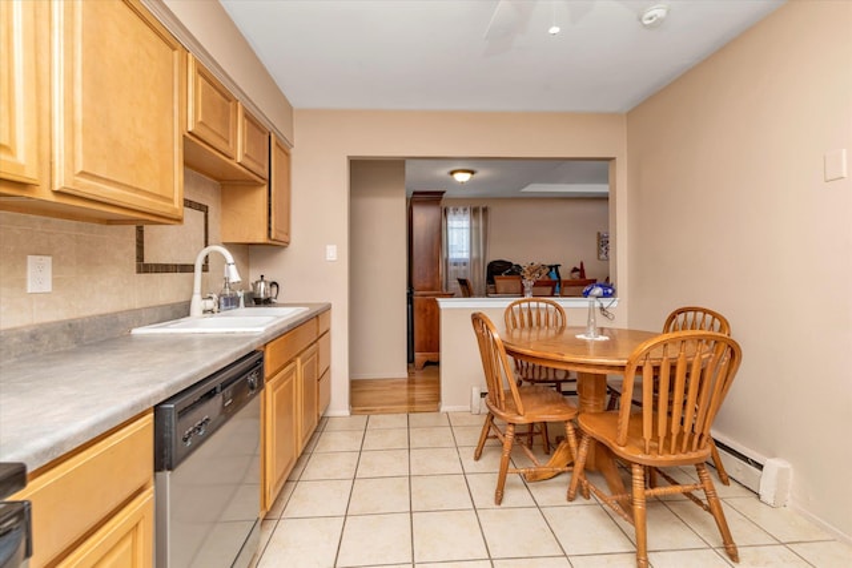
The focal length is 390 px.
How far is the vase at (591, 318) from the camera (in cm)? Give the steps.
Edges: (589, 296), (592, 340)
Real size ≈ 24.5 cm
Apparent size = √((592 − 589)² + (340 − 296)²) = 44 px
Depth = focal length × real size / apparent size = 390 × 24.5 / 44 = 217.2 cm
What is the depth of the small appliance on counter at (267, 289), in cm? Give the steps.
Edges: (261, 274), (261, 305)
Real size ≈ 22.8 cm
Apparent size = 305 − 274 = 31 px
Depth = focal length × real size / apparent size = 390 × 22.8 / 31 = 286.8 cm
